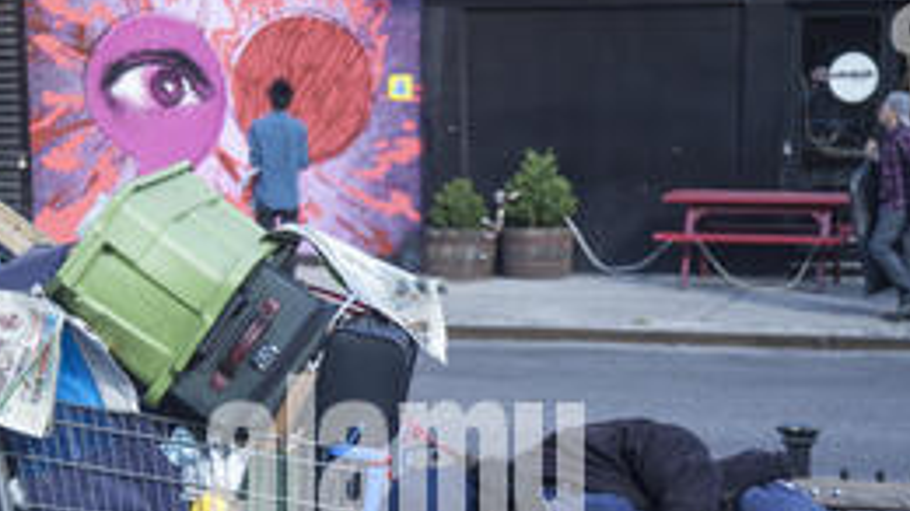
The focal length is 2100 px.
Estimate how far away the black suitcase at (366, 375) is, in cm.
580.1
